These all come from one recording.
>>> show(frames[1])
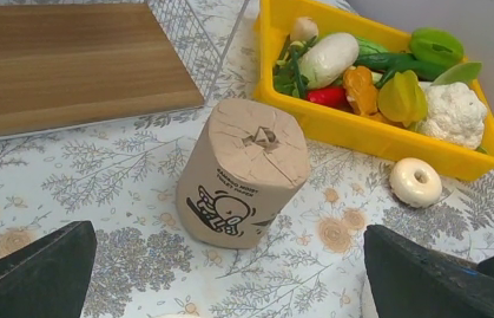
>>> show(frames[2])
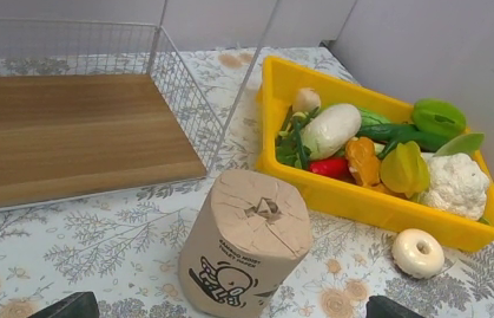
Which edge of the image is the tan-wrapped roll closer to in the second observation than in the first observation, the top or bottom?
bottom
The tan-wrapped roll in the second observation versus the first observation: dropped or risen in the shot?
dropped
